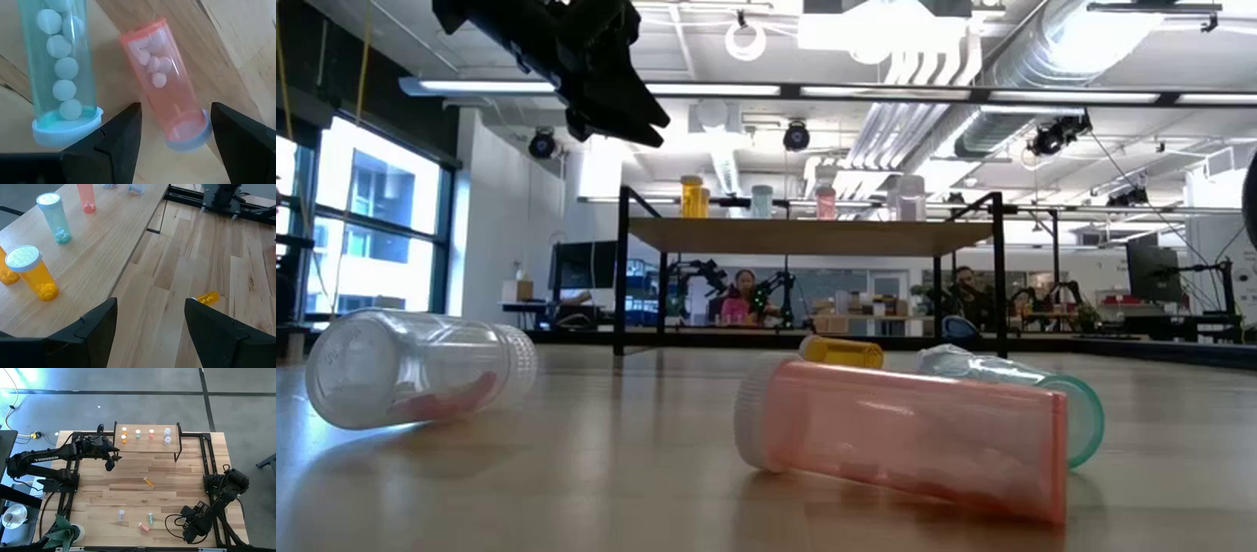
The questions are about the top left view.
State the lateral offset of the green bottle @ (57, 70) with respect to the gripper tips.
55 millimeters left

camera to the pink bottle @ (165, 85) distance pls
98 millimeters

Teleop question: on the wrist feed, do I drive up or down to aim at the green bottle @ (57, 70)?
up

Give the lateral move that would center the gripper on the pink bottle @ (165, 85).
8 millimeters left

